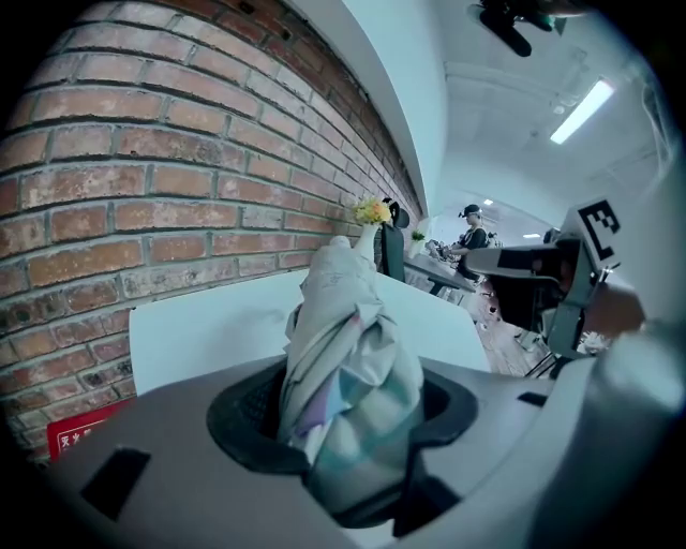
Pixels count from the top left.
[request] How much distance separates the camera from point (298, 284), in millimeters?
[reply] 447 mm
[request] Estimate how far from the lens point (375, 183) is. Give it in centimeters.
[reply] 77.8 cm
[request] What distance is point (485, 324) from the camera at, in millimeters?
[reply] 2528 mm
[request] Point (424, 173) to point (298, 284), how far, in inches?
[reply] 53.5 in
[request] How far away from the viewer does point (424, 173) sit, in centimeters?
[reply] 112.2 cm
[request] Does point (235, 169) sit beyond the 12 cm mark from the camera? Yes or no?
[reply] Yes
